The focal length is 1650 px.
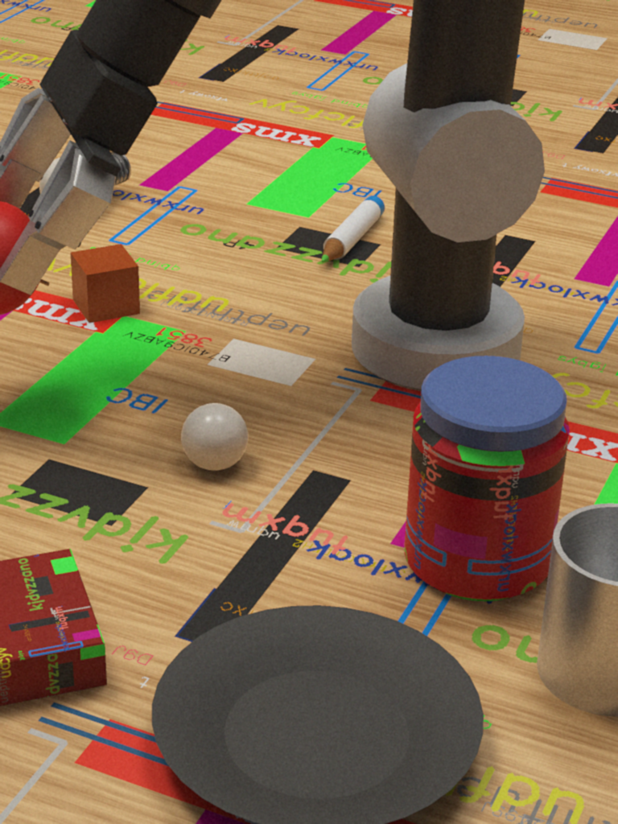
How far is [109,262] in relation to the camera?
1132 millimetres

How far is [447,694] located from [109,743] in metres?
0.16

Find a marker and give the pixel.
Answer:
[352, 228]

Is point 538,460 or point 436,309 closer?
point 538,460

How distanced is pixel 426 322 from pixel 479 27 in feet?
0.65

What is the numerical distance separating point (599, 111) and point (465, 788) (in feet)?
2.89

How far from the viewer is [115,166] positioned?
0.92 m

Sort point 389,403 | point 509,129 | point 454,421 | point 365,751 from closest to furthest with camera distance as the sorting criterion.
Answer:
1. point 365,751
2. point 454,421
3. point 509,129
4. point 389,403

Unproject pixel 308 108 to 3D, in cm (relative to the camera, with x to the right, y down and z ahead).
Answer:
(0.0, -27.4, 148.7)

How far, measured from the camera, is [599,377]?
109.0 cm

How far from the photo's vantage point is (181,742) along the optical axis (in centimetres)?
76.5

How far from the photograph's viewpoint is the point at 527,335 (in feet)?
3.73

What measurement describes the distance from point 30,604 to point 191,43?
3.026 ft

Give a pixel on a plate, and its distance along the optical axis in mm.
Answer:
[317, 717], 798 mm

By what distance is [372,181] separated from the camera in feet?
4.44

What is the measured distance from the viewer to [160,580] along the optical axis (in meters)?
0.89

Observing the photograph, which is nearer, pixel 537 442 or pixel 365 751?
pixel 365 751

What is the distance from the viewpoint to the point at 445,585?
2.882 feet

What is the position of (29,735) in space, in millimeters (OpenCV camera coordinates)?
(-134, 154, 788)
